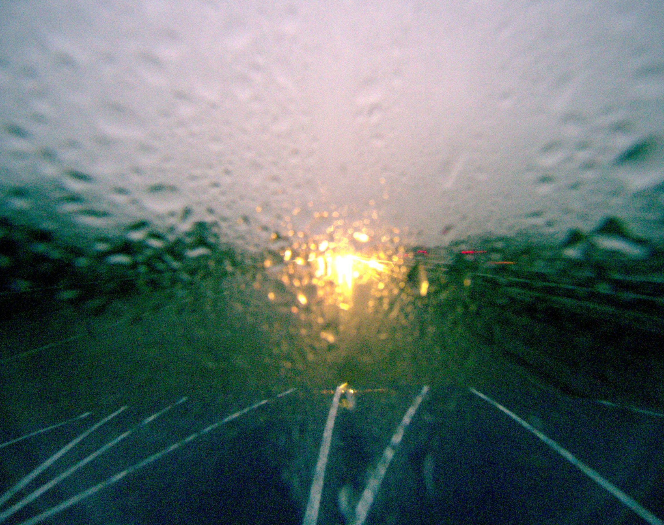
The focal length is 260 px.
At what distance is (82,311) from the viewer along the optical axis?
8987 millimetres

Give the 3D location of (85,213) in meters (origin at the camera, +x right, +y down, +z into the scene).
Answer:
(-12.28, -2.46, 13.21)

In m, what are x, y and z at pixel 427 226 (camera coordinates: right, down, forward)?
(20.81, -7.96, 55.45)

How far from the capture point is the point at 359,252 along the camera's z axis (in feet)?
185

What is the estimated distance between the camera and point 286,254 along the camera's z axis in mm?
64484

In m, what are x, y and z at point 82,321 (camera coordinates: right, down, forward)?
(-6.93, 1.64, 7.42)

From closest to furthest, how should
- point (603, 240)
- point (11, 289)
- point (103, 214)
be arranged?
point (11, 289), point (103, 214), point (603, 240)

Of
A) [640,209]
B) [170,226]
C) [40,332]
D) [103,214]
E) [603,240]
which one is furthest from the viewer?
[603,240]

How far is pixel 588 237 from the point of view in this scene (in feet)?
201

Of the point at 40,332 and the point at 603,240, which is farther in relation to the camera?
the point at 603,240

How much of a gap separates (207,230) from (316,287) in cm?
1361

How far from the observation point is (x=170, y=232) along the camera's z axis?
38858 mm

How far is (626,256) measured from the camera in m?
18.1

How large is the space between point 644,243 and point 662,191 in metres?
3.62

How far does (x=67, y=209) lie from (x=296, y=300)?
43.8 ft

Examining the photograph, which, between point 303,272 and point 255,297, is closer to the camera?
point 255,297

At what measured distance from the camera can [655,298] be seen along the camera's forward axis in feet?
11.6

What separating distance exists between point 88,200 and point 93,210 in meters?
1.19

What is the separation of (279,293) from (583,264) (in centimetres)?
2550

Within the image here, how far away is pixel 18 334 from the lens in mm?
6333

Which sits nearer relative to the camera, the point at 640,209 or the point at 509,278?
the point at 509,278

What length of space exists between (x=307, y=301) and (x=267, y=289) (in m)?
4.61

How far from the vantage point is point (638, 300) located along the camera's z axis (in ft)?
12.5
